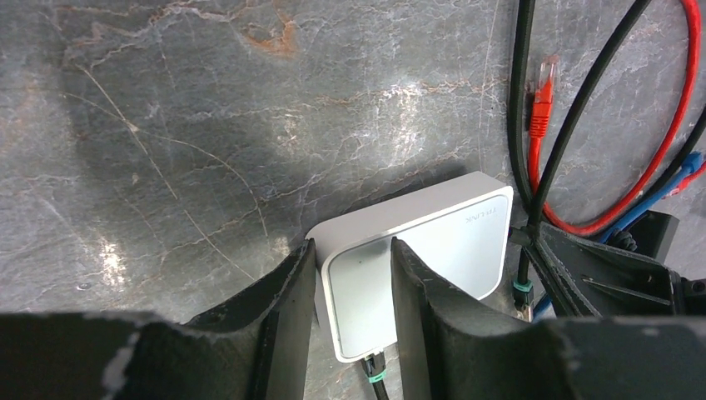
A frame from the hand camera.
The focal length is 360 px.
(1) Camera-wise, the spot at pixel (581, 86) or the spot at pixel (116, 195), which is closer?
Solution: the spot at pixel (116, 195)
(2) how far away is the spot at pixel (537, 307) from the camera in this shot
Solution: 11.7 in
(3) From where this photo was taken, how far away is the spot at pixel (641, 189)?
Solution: 12.7 in
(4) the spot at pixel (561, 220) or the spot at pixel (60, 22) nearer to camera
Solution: the spot at pixel (60, 22)
